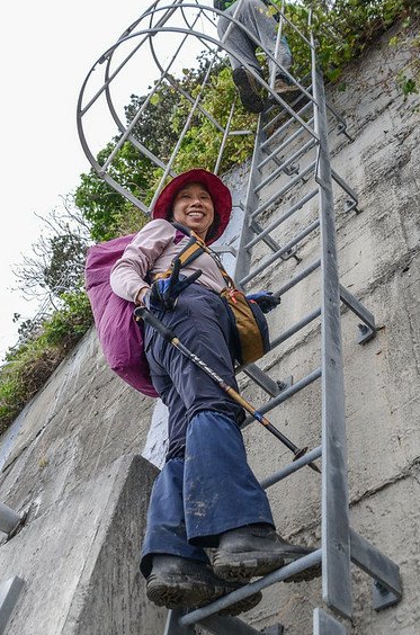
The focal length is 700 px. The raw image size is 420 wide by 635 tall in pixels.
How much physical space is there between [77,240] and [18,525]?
20.7 feet

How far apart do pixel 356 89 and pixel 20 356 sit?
4.85 meters

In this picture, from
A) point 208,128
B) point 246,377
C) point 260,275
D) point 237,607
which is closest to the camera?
point 237,607

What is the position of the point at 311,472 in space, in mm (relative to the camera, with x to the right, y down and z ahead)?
(353, 540, 2421)

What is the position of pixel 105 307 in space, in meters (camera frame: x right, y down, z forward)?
(-0.40, -0.04, 2.72)

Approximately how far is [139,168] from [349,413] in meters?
5.91

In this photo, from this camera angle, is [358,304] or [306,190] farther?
[306,190]

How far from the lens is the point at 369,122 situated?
13.2 feet

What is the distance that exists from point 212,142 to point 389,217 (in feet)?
9.26

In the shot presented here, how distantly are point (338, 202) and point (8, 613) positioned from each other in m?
2.42

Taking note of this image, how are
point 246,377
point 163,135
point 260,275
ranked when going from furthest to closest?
point 163,135 → point 260,275 → point 246,377

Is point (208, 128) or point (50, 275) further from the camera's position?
point (50, 275)

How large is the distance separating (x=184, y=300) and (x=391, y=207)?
125 centimetres

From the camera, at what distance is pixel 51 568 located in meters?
2.45

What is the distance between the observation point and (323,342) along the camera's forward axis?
2.15 meters

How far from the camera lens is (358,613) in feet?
6.09

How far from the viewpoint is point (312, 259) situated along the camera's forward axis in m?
3.56

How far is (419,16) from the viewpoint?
4.40 meters

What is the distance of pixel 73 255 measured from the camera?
32.0ft

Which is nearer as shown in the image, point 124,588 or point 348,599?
point 348,599

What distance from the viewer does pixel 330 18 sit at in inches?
190

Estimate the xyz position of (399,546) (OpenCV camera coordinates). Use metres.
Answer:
(0.52, 0.63, 1.89)

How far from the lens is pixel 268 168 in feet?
15.8
